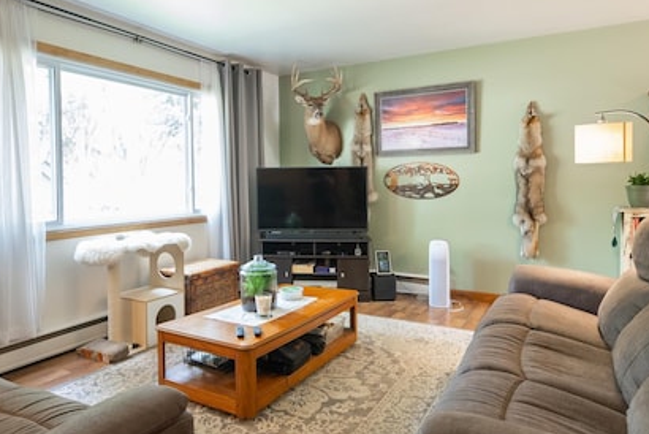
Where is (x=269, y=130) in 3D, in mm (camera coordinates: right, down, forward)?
(-662, -1017, 5227)

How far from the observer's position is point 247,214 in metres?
4.71

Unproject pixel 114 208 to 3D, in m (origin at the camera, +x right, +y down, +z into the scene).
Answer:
(-1.72, -0.07, 3.54)

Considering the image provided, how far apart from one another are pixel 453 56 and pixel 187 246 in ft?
10.3

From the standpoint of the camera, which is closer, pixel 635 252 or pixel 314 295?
pixel 635 252

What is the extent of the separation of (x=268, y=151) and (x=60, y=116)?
8.08 feet

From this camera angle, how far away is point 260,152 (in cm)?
488

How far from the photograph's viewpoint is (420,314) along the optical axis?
4.09 meters

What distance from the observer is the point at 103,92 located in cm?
342

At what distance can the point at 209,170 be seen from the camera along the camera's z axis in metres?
4.28

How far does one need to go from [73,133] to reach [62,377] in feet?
5.62

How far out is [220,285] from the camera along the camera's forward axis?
3854 millimetres

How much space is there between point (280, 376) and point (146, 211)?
2.11m

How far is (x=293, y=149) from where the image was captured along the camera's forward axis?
17.6 ft

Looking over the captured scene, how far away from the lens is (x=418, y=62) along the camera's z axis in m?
4.66

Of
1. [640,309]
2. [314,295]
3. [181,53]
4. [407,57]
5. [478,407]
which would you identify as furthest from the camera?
[407,57]

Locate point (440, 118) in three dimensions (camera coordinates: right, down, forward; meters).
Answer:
(1.13, -0.99, 4.61)

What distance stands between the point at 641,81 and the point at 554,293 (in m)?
2.42

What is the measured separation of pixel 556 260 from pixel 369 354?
225cm

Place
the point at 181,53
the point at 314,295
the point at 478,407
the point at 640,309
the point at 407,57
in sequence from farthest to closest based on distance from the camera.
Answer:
the point at 407,57 > the point at 181,53 > the point at 314,295 > the point at 640,309 > the point at 478,407

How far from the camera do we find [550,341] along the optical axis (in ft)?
6.79

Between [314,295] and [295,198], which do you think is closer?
[314,295]

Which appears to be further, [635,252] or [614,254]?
[614,254]
